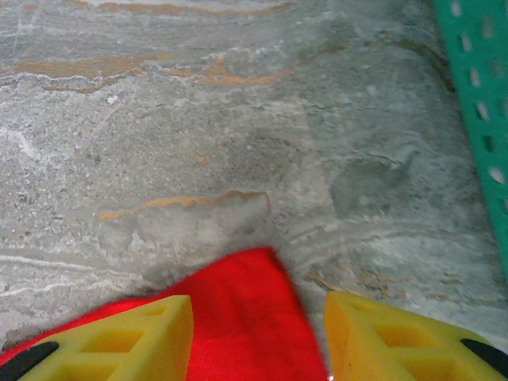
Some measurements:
Own-frame vertical TCP shift toward the red cloth near 252,333	down
the red cloth near 252,333 sideways distance from gripper (cm)	left by 0.2
